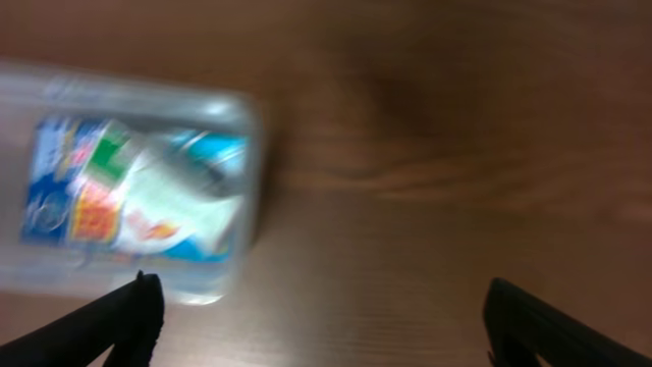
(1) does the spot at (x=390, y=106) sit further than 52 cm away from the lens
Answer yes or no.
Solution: no
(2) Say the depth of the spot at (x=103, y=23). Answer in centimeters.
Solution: approximately 31.3 cm
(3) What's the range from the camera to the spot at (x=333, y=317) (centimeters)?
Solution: approximately 29.8 cm
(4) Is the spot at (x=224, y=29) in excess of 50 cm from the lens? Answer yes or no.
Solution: no
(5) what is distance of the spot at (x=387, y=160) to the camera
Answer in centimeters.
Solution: approximately 30.9 cm
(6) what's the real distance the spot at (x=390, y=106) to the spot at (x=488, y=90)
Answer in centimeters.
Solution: approximately 9.7 cm
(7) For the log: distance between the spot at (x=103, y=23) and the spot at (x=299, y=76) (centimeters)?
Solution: approximately 19.5 cm
